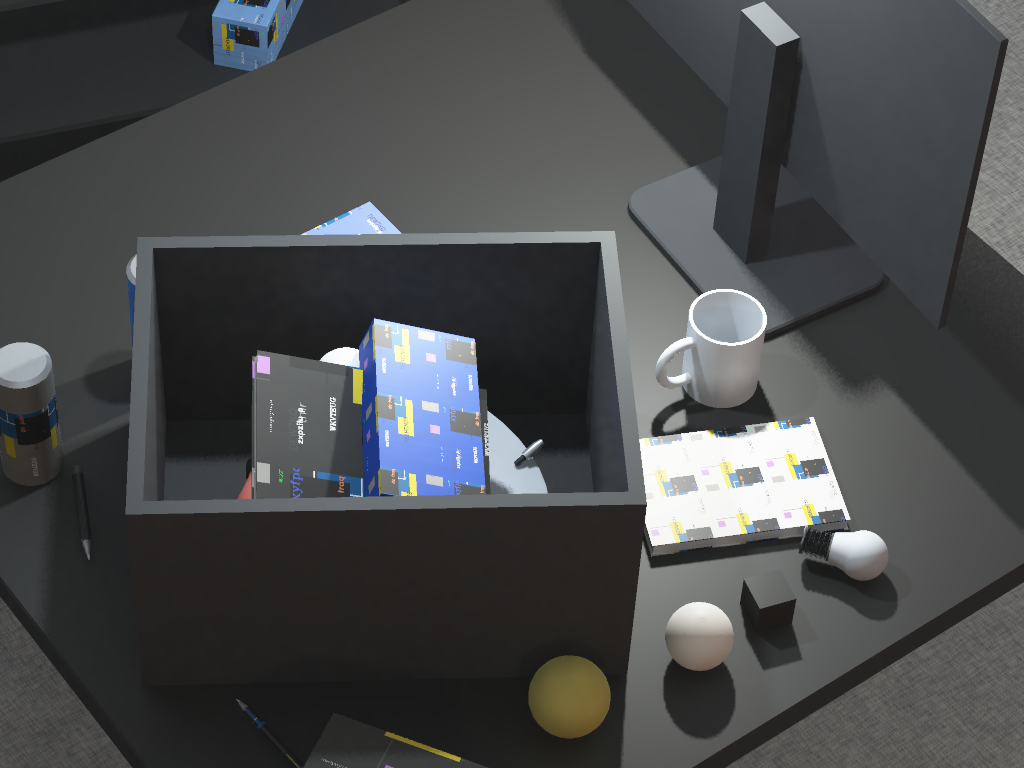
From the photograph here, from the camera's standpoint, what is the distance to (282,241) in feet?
7.721

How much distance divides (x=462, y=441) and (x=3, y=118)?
44.31 inches

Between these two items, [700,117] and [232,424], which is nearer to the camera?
[232,424]

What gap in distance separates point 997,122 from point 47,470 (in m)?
1.793

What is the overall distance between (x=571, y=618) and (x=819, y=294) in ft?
1.660

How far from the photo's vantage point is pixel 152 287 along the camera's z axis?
7.636 ft

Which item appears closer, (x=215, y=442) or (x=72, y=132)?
(x=215, y=442)

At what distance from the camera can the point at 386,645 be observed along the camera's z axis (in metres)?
2.290

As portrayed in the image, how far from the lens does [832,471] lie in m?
2.479

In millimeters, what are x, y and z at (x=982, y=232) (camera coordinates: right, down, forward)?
(613, -197, 3674)

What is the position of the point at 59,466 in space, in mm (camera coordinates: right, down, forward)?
(-394, 72, 2451)

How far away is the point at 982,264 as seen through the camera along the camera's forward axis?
2680 mm

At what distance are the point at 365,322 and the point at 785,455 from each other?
39.1cm

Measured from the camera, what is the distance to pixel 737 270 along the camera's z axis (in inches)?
104.24

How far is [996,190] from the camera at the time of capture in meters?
3.728

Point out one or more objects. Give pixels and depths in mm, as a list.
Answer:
- can (28, 415): 2378 mm
- ball (699, 636): 2304 mm

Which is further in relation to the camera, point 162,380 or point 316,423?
point 162,380

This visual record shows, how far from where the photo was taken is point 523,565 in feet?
7.295
